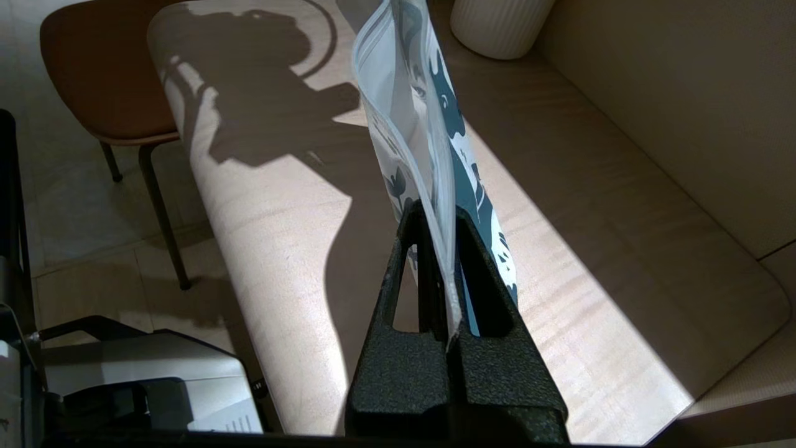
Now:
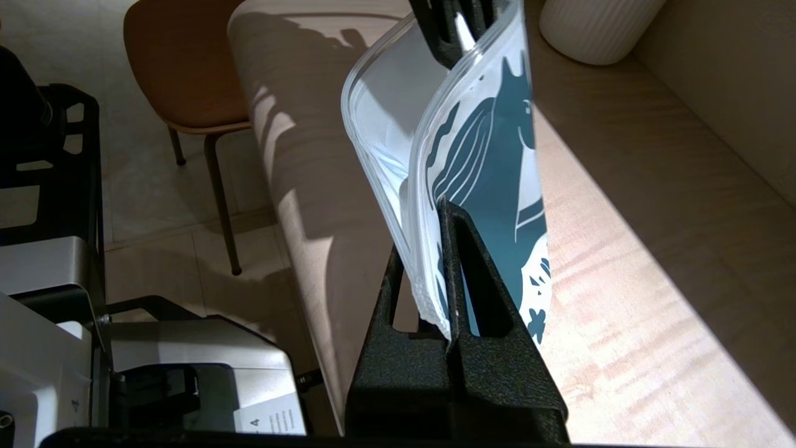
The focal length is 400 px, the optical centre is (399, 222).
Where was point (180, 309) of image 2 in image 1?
[124, 327]
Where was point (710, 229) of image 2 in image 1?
[601, 199]
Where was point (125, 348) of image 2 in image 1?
[64, 372]
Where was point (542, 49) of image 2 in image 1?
[455, 47]
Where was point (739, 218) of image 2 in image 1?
[625, 187]
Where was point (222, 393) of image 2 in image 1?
[175, 408]
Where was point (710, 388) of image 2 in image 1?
[598, 331]
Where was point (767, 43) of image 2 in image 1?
[635, 37]
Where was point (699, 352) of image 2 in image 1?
[590, 302]
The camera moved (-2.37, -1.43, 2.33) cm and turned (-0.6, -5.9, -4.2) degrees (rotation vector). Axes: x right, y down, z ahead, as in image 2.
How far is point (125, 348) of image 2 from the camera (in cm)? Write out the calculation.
In image 1: (64, 372)
Lens distortion: small
Corrected for the turn = (64, 372) rotated by (0.6, 5.9, 4.2) degrees = (121, 335)
Shift in y = 335 − 348 = -13 px
Pixels from centre = 335 − 222 = 113 px
Depth = (focal length × move down − pixels from centre × move ahead) ÷ shift = (400 × (-1.43) − 113 × 2.33) ÷ (-13) = (-572 − 263.29) ÷ (-13) = -835.29 ÷ (-13) = 64.3 cm
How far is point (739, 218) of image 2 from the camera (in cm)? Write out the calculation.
In image 1: (625, 187)
Lens distortion: small
Corrected for the turn = (625, 187) rotated by (0.6, 5.9, 4.2) degrees = (685, 200)
Shift in x = 685 − 739 = -54 px
Pixels from centre = 685 − 399 = 286 px
Depth = (focal length × move right − pixels from centre × move ahead) ÷ shift = (400 × (-2.37) − 286 × 2.33) ÷ (-54) = (-948 − 666.38) ÷ (-54) = -1614.38 ÷ (-54) = 29.9 cm
